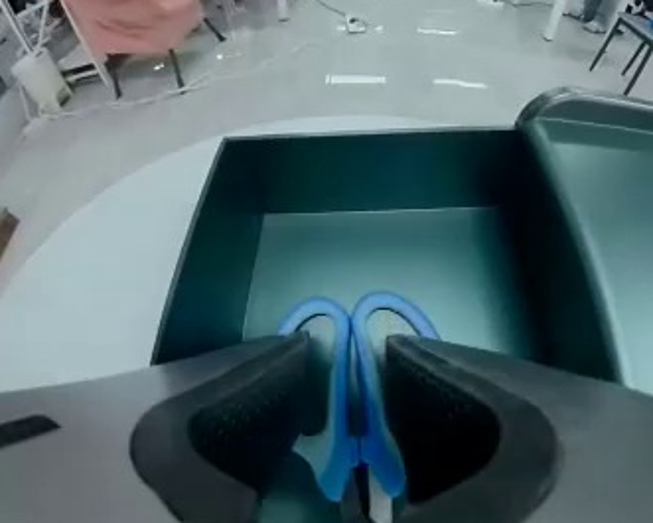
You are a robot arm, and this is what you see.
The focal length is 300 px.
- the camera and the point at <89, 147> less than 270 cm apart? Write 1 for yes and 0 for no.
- 1
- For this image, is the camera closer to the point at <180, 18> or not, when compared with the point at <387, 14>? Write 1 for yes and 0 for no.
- 1
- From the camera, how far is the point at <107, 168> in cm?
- 134 cm
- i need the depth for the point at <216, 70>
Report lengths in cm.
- 164 cm
